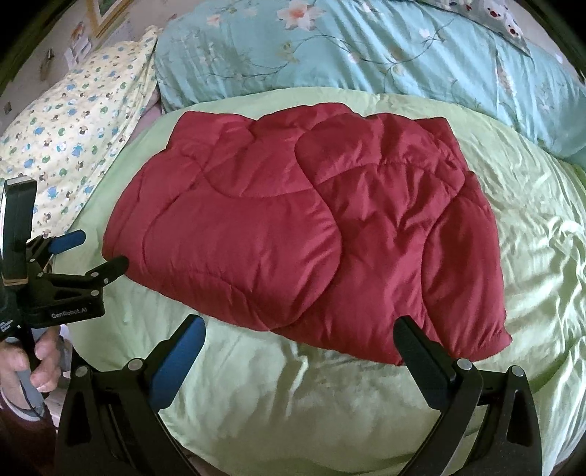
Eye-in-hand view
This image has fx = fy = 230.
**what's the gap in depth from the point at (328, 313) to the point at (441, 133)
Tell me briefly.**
Around 72 mm, I think.

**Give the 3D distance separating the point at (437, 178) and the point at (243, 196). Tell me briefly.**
Just about 188 mm.

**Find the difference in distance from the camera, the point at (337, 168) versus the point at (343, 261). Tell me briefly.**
The point at (337, 168) is 46 mm farther back.

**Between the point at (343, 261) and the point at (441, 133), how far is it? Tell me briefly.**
231 mm or so.

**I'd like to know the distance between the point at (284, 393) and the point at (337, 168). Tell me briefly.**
It's about 218 mm.

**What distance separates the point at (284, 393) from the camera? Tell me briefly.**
It's about 179 mm away.

